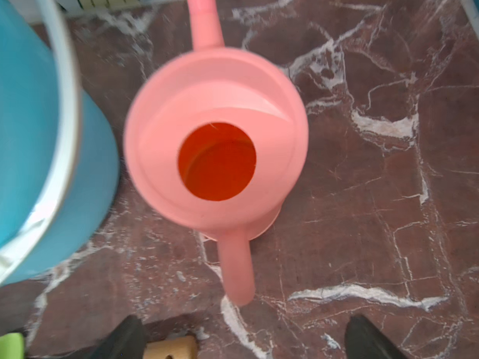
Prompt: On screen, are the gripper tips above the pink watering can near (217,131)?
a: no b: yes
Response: a

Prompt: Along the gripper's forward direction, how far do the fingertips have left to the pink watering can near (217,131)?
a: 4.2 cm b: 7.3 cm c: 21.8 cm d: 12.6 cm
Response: b

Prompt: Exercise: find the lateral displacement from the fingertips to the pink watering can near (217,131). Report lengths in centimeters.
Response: 1.5 cm to the left

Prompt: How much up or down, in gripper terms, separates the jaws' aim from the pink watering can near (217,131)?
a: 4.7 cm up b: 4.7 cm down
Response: a

